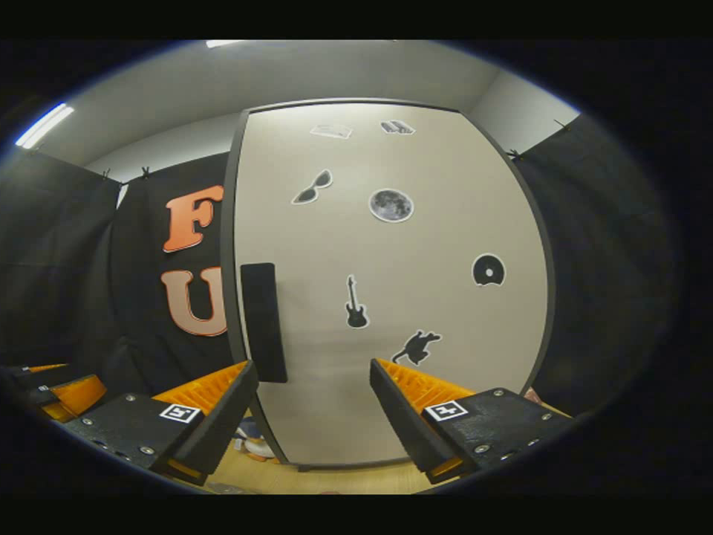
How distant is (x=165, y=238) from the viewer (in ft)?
1.894

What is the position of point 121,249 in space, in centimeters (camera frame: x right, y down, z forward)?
(-84.7, -8.8, 54.1)

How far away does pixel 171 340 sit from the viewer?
555 mm

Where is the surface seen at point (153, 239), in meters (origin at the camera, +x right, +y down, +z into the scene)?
(-0.672, -0.116, 0.573)

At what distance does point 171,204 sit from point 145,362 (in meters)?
0.648

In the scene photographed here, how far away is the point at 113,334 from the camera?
1.565ft

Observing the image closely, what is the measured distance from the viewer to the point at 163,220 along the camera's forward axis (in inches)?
22.92

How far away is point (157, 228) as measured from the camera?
1.890 ft

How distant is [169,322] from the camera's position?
562 millimetres

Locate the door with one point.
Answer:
(399,297)

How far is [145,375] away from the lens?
49.7 centimetres

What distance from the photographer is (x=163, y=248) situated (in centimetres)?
57.6

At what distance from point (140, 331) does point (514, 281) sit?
39.47 inches

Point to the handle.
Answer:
(264, 321)
